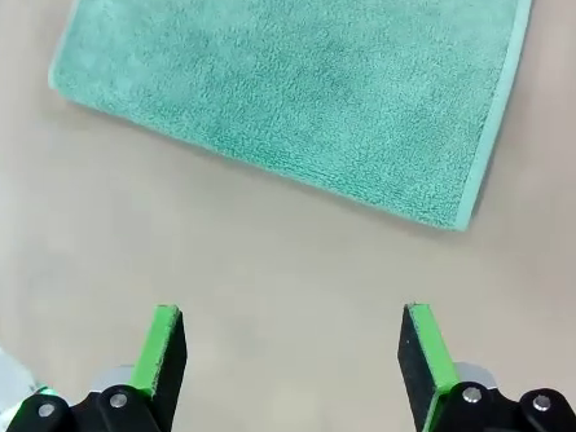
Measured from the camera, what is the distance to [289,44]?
295 millimetres

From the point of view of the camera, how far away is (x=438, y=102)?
0.27m

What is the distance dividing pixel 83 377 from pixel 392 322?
32.3 cm

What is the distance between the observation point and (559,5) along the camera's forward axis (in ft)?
0.75

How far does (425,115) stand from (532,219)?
91 millimetres

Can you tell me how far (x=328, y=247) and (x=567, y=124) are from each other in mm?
172

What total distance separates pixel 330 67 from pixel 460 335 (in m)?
0.19

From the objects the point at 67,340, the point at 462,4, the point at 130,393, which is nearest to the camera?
the point at 130,393

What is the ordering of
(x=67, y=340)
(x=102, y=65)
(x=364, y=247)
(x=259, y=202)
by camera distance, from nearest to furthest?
(x=364, y=247) < (x=259, y=202) < (x=102, y=65) < (x=67, y=340)

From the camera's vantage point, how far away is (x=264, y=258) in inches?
12.92

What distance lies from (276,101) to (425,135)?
0.10 m

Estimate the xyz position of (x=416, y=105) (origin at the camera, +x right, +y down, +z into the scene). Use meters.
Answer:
(0.078, -0.067, 0.272)

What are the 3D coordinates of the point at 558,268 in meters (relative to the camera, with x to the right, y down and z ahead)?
(0.165, 0.033, 0.253)

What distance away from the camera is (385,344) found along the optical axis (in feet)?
1.00

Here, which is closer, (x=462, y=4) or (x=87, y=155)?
(x=462, y=4)

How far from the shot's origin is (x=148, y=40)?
0.34m

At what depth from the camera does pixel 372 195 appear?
11.43 inches

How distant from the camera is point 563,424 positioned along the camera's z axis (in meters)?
0.09

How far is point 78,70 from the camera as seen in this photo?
0.37 meters

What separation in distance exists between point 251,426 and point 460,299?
198 mm

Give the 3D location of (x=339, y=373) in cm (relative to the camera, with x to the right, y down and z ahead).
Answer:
(3.7, 11.2, 31.9)

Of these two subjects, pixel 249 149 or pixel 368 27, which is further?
pixel 249 149

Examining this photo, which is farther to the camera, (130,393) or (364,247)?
(364,247)
